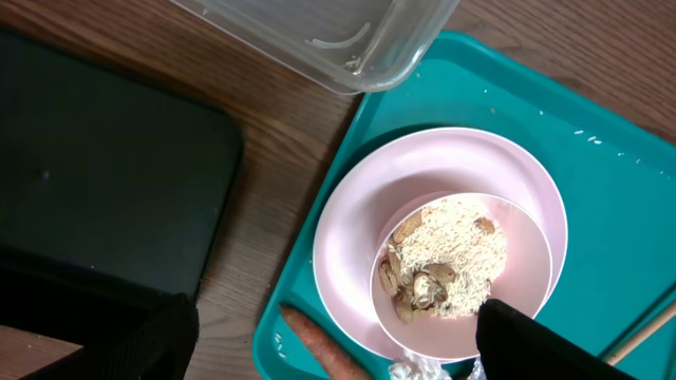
Input: Along the viewing direction, how far away is the black tray @ column 96, row 179?
[a] 41.3 cm [b] 24.3 cm
Output: b
Input: Depth reading at the plate @ column 349, row 243?
[a] 53.9 cm [b] 25.7 cm
Output: b
Input: How far would I have to move to get from the tub @ column 349, row 43 to the black tray @ column 96, row 179 in a straight line?
[a] 9.8 cm [b] 4.7 cm [c] 20.2 cm
Output: c
Input: i need the depth for the rice bowl @ column 444, row 253
[a] 24.3 cm [b] 14.2 cm [c] 41.8 cm
Output: a
Input: Is the tub @ column 349, row 43 less than 10 cm from the camera?
[a] No [b] Yes
Output: a
Input: Tell me the distance between the spot at pixel column 16, row 232 and the plate @ column 349, row 243.
[a] 39.3 cm [b] 24.6 cm [c] 15.4 cm
Output: b
Input: Depth estimate for the spot at pixel column 33, row 80, please.
[a] 41.7 cm [b] 142.4 cm [c] 77.0 cm [d] 22.5 cm
Output: d
Input: Estimate how far the carrot @ column 318, row 343 lies from the rice bowl @ column 444, row 253 in the physical scene.
[a] 6.6 cm [b] 3.7 cm [c] 12.0 cm [d] 2.0 cm
Output: c
